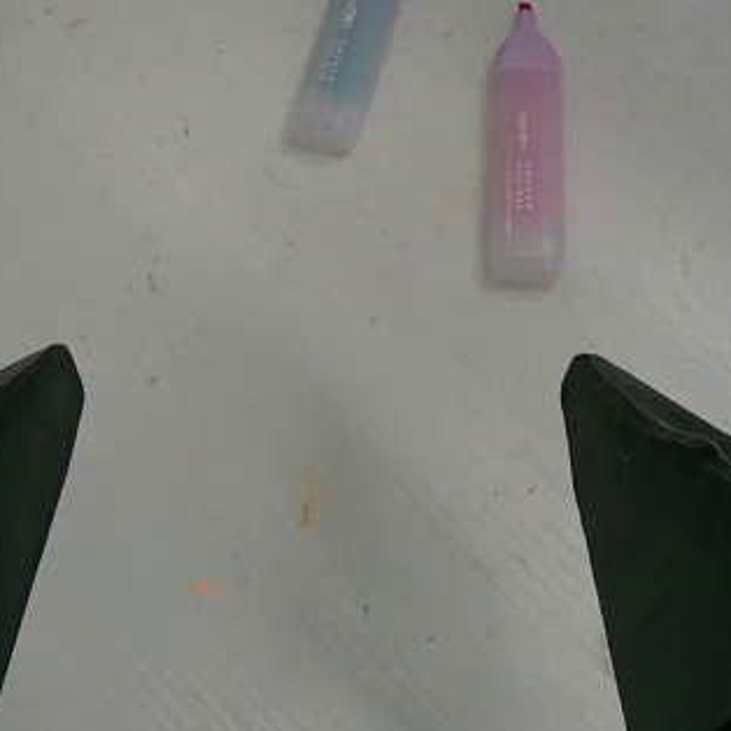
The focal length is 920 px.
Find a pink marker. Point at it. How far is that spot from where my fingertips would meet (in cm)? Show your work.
Where the fingertips would meet: pixel (317, 376), depth ≈ 14.9 cm
Pink marker: pixel (524, 192), depth ≈ 29.0 cm
Forward = object depth - fingertip depth = 29.0 - 14.9 = 14.1 cm
Right of the fingertips ≈ 6.0 cm
Down from the fingertips ≈ -4.3 cm
Straight-line distance = √(forward² + right² + down²) = √(14.1² + 6.0² + (-4.3)²) = 15.9 cm
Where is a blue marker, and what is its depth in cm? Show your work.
Pixel: (348, 52)
Opposite edges: (325, 19), (387, 40)
Size in the image = √((387 - 325)² + (40 - 19)²) = 65 px
True size ≈ 2.3 cm
Depth = focal length × true size / size in the image = 920 × 2.3 / 65 = 32.6 cm
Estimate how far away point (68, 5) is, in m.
0.346
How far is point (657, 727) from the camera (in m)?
0.106
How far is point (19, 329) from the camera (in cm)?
29.9
